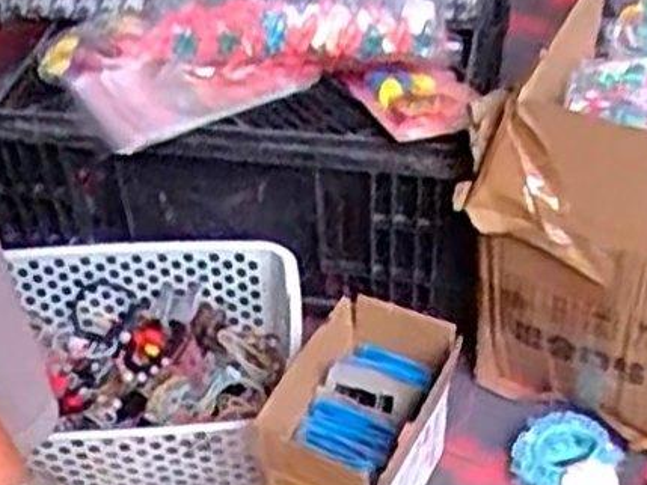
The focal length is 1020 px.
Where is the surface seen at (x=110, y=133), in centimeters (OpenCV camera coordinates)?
(-15.7, -8.0, 76.6)

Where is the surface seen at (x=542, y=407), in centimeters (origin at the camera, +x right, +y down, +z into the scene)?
(17.3, 13.1, 80.4)

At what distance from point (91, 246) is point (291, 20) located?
240 millimetres

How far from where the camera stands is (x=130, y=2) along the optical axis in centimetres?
89.8

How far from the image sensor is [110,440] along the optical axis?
0.679 meters

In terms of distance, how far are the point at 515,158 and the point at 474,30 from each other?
0.762 ft

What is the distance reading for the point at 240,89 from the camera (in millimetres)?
821

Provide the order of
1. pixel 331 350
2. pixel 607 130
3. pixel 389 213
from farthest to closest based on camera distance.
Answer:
pixel 389 213 > pixel 331 350 > pixel 607 130

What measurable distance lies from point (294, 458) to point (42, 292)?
0.318m

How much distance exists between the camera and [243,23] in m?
0.814

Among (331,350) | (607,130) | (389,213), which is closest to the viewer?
(607,130)

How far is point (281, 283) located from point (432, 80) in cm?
19.6

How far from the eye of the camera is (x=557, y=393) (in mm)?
792

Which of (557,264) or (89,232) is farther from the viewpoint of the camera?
(89,232)

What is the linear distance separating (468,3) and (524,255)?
0.274 metres

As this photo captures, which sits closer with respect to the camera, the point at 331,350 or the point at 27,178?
the point at 331,350

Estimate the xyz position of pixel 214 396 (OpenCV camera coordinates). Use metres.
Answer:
(-0.082, 0.117, 0.769)

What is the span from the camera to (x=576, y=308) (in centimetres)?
69.7

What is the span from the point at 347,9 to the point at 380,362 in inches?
11.07

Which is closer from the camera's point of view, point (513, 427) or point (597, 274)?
point (597, 274)

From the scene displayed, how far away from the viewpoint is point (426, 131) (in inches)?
29.67

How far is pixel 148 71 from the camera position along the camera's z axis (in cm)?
82.7

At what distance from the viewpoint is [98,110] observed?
2.560ft
